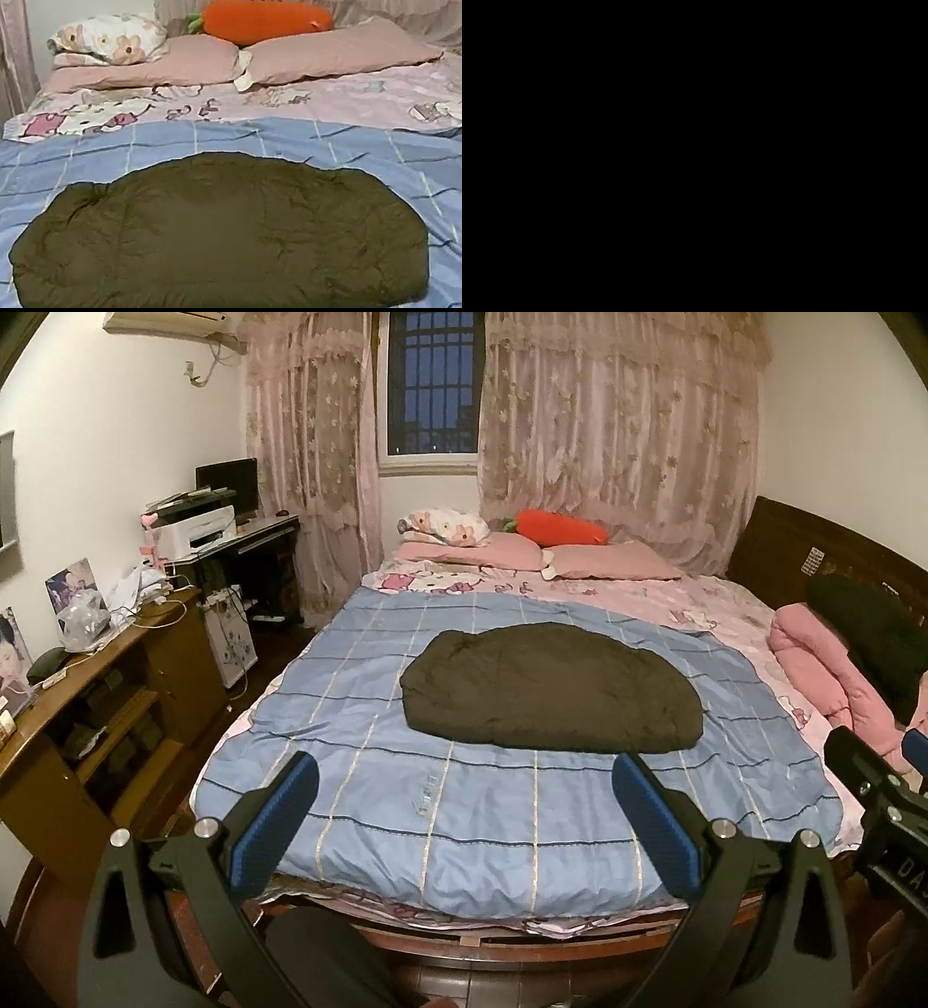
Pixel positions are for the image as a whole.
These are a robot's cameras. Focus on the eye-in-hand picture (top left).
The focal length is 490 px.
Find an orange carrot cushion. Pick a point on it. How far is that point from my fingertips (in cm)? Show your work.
Where the fingertips would meet: at (278, 307), depth ≈ 12.9 cm
Orange carrot cushion: at (266, 21), depth ≈ 179.7 cm
Ahead = object depth − fingertip depth = 179.7 − 12.9 = 166.8 cm
Right of the fingertips ≈ -3.2 cm
Down from the fingertips ≈ -60.8 cm
Straight-line distance = √(ahead² + right² + down²) = √(166.8² + (-3.2)² + (-60.8)²) = 177.6 cm
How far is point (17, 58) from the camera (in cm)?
184.6
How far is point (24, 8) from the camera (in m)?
1.786
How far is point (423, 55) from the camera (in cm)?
170.3
